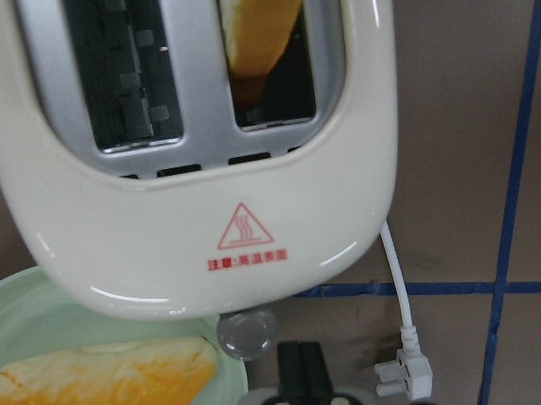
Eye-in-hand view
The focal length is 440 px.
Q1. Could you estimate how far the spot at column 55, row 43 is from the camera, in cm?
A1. It's 12.1 cm away.

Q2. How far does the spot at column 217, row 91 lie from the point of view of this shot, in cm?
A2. I'd estimate 13.1 cm.

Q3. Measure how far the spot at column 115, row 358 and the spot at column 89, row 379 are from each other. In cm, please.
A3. Best guess: 1.8 cm.

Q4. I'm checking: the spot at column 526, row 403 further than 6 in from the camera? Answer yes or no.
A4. yes

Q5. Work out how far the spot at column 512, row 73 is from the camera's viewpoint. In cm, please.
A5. Maybe 31.7 cm.

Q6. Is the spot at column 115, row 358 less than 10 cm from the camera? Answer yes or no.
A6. no

